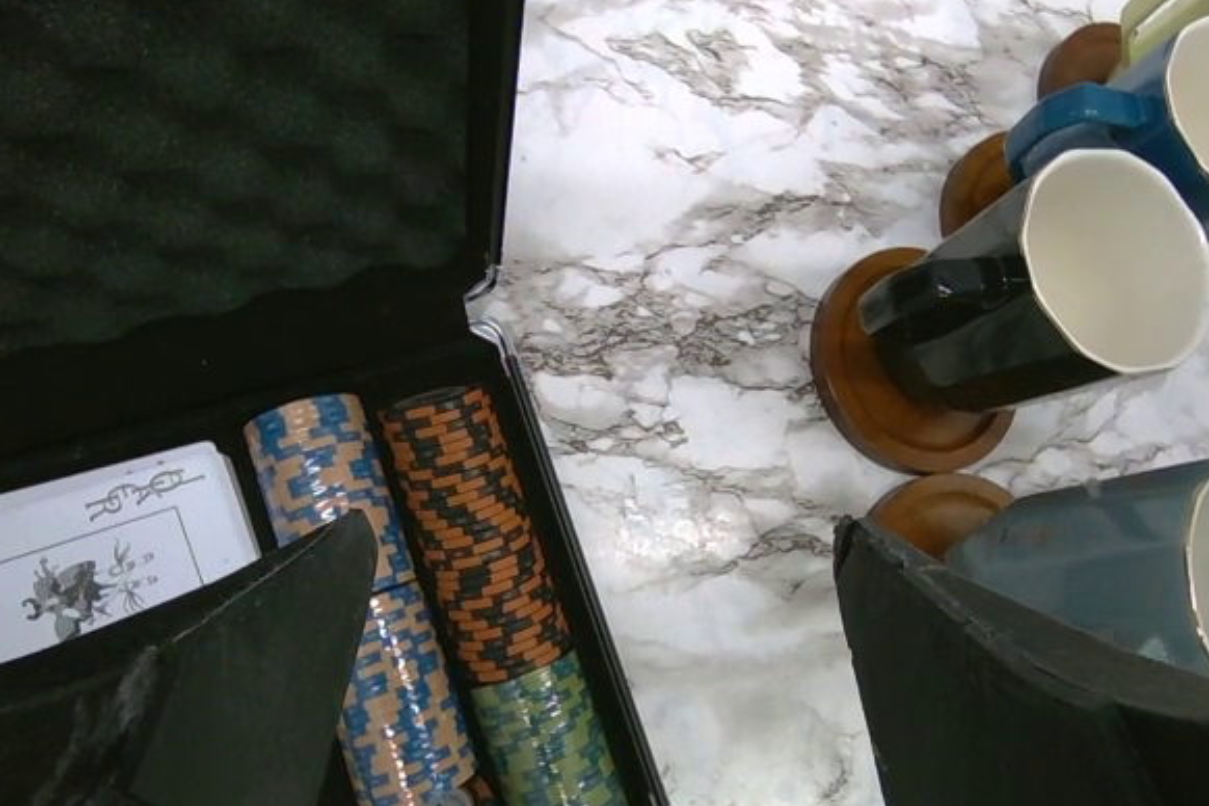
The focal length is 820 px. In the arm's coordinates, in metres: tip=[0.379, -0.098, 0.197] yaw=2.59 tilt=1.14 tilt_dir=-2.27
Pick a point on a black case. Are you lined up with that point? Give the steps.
Black case: pixel (242, 133)
Going straight down, the gripper lands at: (498, 583)
Error right in the picture ~ -0.081 m
Error up in the picture ~ 0.109 m
Picture right, in the arm's axes = (cos(yaw), sin(yaw)) = (cos(2.59), sin(2.59)) = (-0.852, 0.524)
Picture up, in the arm's axes = (-sin(yaw), cos(yaw)) = (-0.524, -0.852)
Move = error right * picture right + error up * picture up = -0.081 * (-0.852, 0.524) + 0.109 * (-0.524, -0.852) = (0.012, -0.135) m
New position = tip + move = (0.379, -0.098) + (0.012, -0.135) = (0.391, -0.233) m
Length of the move = sqrt(0.012**2 + (-0.135)**2) = 0.136 m
Lined up (within 0.02 m)? 0.136 >= 0.02, so no
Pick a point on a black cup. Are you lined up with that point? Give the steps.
Black cup: pixel (1077, 281)
Going straight down, the gripper lands at: (498, 583)
Error right in the picture ~ 0.187 m
Error up in the picture ~ 0.103 m
Picture right, in the arm's axes = (cos(yaw), sin(yaw)) = (cos(2.59), sin(2.59)) = (-0.852, 0.524)
Picture up, in the arm's axes = (-sin(yaw), cos(yaw)) = (-0.524, -0.852)
Move = error right * picture right + error up * picture up = 0.187 * (-0.852, 0.524) + 0.103 * (-0.524, -0.852) = (-0.213, 0.010) m
New position = tip + move = (0.379, -0.098) + (-0.213, 0.010) = (0.166, -0.088) m
Length of the move = sqrt((-0.213)**2 + 0.010**2) = 0.213 m
Lined up (within 0.02 m)? 0.213 >= 0.02, so no
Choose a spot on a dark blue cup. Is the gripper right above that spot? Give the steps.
Dark blue cup: pixel (1201, 109)
Going straight down, the gripper lands at: (498, 583)
Error right in the picture ~ 0.251 m
Error up in the picture ~ 0.179 m
Picture right, in the arm's axes = (cos(yaw), sin(yaw)) = (cos(2.59), sin(2.59)) = (-0.852, 0.524)
Picture up, in the arm's axes = (-sin(yaw), cos(yaw)) = (-0.524, -0.852)
Move = error right * picture right + error up * picture up = 0.251 * (-0.852, 0.524) + 0.179 * (-0.524, -0.852) = (-0.308, -0.021) m
New position = tip + move = (0.379, -0.098) + (-0.308, -0.021) = (0.071, -0.119) m
Length of the move = sqrt((-0.308)**2 + (-0.021)**2) = 0.309 m
Lined up (within 0.02 m)? 0.309 >= 0.02, so no
